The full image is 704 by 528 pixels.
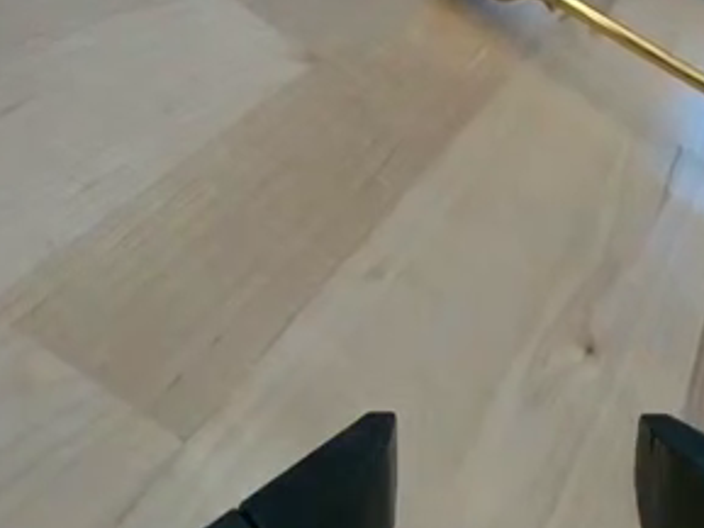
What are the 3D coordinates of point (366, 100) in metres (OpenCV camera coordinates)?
(0.005, -0.049, 0.242)

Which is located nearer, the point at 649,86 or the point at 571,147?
the point at 571,147

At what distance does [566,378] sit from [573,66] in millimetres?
156

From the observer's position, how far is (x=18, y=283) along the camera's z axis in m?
0.164

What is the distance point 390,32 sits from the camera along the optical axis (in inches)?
10.78

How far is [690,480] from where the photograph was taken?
0.082 meters

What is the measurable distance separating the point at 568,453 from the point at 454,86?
13.6cm

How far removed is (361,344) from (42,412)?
0.067m

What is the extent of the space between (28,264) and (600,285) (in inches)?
5.84

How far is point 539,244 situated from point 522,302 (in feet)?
0.086

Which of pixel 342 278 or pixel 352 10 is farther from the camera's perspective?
pixel 352 10

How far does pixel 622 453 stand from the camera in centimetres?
18.5

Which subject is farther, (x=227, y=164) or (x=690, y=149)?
(x=690, y=149)

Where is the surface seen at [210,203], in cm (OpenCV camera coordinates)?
(-3.3, -1.4, 19.4)

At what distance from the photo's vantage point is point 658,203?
26.3 cm

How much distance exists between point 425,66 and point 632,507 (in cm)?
15.9

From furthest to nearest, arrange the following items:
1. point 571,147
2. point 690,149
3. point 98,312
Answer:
point 690,149 > point 571,147 > point 98,312

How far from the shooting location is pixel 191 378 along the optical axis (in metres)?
0.161

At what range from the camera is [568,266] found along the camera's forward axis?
0.736ft

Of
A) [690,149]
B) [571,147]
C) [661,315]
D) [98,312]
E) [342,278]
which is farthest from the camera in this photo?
[690,149]

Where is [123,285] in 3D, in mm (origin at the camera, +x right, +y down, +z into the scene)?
(-47, 5, 171)

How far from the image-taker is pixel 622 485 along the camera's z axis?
178mm

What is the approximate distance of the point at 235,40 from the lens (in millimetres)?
240
